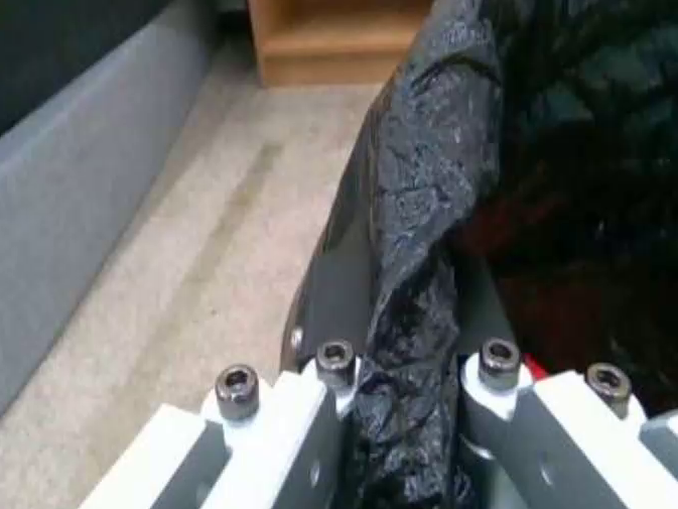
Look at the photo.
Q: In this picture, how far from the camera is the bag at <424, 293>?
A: 10.5 cm
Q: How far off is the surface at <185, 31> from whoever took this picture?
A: 103.3 cm
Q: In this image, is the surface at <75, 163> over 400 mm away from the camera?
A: yes
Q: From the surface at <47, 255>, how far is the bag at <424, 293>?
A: 62.7 cm
